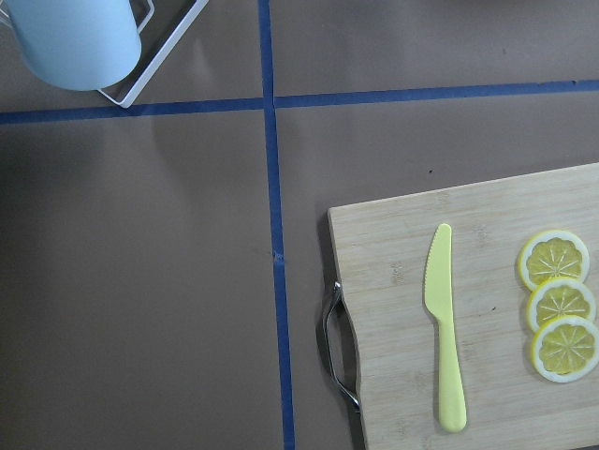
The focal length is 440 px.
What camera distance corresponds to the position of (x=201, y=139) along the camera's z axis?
37.3 cm

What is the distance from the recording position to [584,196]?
363 mm

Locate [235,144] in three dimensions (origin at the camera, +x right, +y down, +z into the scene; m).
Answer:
(-0.055, -0.071, 0.373)

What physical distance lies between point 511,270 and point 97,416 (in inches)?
14.71

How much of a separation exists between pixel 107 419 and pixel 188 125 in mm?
263

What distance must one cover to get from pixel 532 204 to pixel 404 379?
0.592 feet

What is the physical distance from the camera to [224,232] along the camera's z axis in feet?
1.228

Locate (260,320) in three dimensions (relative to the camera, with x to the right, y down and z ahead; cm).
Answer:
(-3.4, 8.0, 37.6)

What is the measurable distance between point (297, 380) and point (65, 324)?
0.204 metres

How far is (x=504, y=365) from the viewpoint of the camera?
367 mm

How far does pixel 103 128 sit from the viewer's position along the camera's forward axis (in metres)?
0.371

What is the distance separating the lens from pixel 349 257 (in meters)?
0.364

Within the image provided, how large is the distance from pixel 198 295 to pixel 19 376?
0.557ft

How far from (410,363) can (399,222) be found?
0.118 meters

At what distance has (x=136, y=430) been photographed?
375 mm

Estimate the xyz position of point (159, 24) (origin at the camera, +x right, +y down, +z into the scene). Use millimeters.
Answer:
(-119, -172, 369)

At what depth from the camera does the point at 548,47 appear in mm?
375

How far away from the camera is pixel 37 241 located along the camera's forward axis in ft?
1.219
